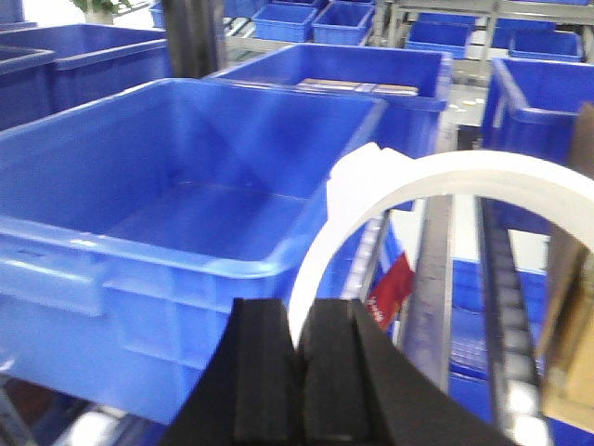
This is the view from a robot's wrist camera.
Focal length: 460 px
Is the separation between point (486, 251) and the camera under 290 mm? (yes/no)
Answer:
no
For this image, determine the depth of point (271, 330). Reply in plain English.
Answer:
Its depth is about 100 mm.
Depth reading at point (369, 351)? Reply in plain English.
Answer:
The camera is 90 mm from point (369, 351).
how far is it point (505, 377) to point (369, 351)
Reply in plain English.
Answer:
That's roughly 394 mm.
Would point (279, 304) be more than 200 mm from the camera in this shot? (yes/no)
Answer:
no
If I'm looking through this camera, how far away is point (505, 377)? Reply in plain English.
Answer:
It's about 420 mm away.
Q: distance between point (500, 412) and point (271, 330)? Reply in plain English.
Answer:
approx 370 mm
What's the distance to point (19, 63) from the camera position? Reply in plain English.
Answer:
It's 653 mm away.
